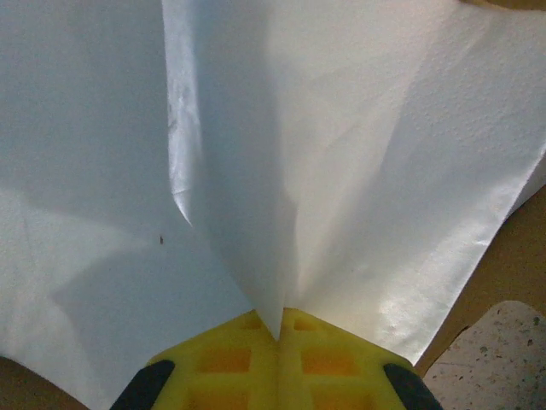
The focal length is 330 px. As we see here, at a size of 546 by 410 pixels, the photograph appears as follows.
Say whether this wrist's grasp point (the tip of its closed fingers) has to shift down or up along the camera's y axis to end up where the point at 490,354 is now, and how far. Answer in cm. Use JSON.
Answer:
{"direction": "down", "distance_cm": 3.6}

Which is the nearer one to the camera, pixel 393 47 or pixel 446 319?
pixel 393 47

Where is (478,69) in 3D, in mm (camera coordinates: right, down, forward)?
(69, -45, 110)

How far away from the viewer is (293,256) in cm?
12.6

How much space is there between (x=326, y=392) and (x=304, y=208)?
72 millimetres

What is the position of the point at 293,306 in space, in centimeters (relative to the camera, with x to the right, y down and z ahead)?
(0.8, 4.0, 13.1)

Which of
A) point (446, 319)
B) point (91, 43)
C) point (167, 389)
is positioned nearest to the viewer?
point (167, 389)

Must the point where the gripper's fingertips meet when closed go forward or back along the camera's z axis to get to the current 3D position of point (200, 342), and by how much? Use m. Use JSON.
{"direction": "back", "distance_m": 0.022}

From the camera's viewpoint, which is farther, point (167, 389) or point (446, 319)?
point (446, 319)

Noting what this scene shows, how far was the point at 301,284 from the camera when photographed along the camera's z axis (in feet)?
0.423

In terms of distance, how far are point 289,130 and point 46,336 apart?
0.126m

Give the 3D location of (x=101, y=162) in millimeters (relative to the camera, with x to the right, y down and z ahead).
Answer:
(-59, -14, 114)

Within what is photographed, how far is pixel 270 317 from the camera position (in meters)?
0.082

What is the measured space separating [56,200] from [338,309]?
112mm

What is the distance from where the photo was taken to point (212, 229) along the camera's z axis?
124mm

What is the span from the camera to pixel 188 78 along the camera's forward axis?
4.25 inches

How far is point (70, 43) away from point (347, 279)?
0.125m

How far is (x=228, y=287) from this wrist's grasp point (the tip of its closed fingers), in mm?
42

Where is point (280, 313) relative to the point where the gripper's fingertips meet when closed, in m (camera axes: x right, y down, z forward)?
(0.001, -0.006, -0.009)

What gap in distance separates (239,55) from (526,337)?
0.177 m

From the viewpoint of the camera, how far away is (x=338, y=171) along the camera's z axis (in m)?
0.119

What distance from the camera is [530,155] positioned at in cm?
11.8

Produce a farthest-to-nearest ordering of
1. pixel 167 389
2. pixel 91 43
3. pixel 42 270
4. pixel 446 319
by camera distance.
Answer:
pixel 446 319, pixel 42 270, pixel 91 43, pixel 167 389

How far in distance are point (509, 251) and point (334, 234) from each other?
75 mm

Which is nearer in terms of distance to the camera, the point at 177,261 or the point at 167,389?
the point at 167,389

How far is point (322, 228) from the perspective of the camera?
12.4 centimetres

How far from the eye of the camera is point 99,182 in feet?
0.380
